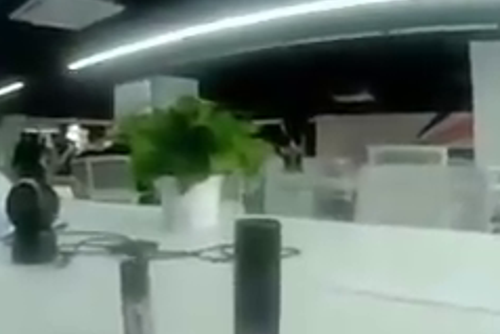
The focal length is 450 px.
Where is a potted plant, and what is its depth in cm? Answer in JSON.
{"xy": [185, 143], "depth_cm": 95.9}
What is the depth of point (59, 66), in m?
5.030
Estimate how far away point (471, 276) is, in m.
0.591
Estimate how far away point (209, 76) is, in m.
5.578
